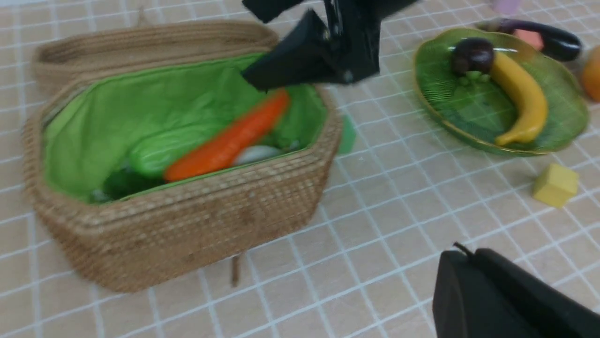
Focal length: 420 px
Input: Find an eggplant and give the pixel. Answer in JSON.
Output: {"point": [548, 37]}
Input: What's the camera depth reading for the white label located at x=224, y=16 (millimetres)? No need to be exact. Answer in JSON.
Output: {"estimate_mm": null}
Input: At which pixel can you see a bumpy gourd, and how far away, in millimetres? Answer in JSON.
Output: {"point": null, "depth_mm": null}
